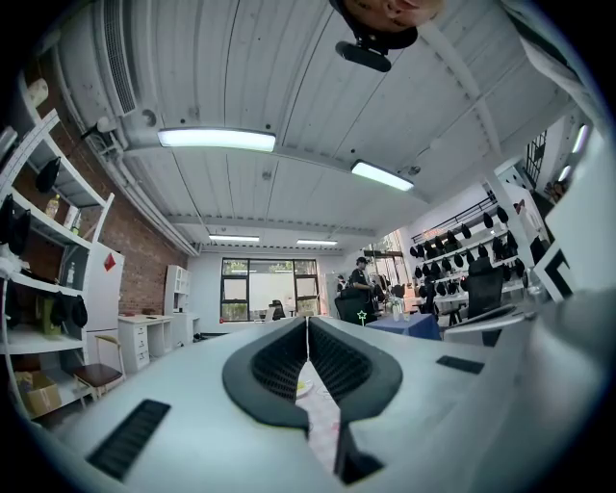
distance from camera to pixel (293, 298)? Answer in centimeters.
456.6 centimeters

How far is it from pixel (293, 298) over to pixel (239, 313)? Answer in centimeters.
180.4 centimeters

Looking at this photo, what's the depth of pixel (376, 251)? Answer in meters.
6.253 meters

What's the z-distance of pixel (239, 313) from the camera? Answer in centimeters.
412.4 centimeters

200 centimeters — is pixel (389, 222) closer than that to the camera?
no

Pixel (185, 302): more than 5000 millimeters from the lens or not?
no

